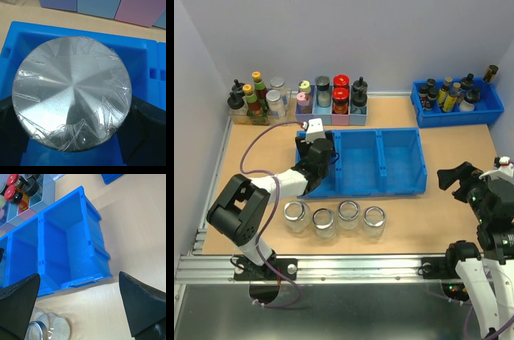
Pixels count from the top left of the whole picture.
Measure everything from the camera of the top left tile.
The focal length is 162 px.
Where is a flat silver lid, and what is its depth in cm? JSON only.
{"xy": [73, 96], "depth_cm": 8.6}
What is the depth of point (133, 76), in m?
0.178
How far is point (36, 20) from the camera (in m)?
0.296
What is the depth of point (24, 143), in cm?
11.0
